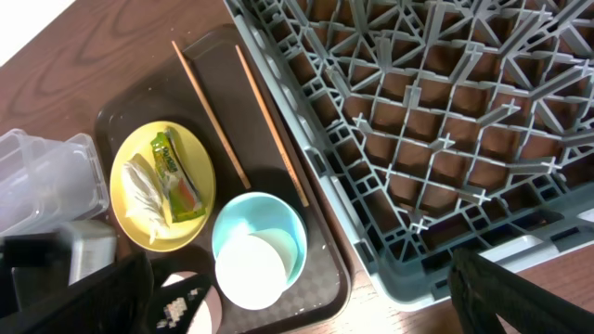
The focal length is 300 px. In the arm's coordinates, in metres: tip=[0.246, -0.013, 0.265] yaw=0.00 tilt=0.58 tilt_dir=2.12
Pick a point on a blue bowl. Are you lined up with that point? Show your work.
Blue bowl: pixel (256, 211)
Going straight down, the gripper lands at: (370, 208)
Error right in the image ≈ -0.129 m
Error up in the image ≈ -0.006 m
Image right, in the arm's axes = (cos(yaw), sin(yaw)) = (cos(0.00), sin(0.00)) = (1.000, 0.000)
Image up, in the arm's axes = (-sin(yaw), cos(yaw)) = (0.000, 1.000)
Move = error right × image right + error up × image up = -0.129 × (1.000, 0.000) + (-0.006) × (0.000, 1.000) = (-0.129, -0.006) m
Goal = tip + move = (0.246, -0.013) + (-0.129, -0.006) = (0.117, -0.019) m
Length of the move = √((-0.129)² + (-0.006)²) = 0.129 m
Lined up (within 0.02 m)? 0.129 ≥ 0.02, so no
